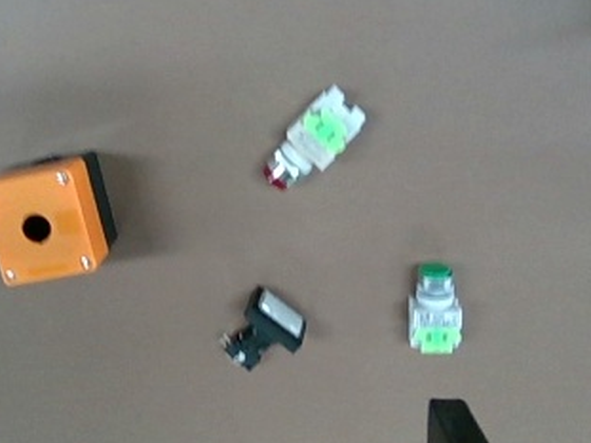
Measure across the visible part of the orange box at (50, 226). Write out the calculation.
Real size: about 8.4 cm
Edge pixels: (34, 164), (63, 277)
Apparent size = sqrt((63 - 34)^2 + (277 - 164)^2) = 117 px
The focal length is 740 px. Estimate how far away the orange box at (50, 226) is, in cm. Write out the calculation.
Distance from the camera = focal length * real size / apparent size = 740 * 8.4 / 117 = 53.1 cm
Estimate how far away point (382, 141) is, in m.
0.559
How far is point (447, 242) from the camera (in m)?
0.574
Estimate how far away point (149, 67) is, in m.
0.557
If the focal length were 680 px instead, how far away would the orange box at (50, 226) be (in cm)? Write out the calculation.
Distance from the camera = focal length * real size / apparent size = 680 * 8.4 / 117 = 48.8 cm
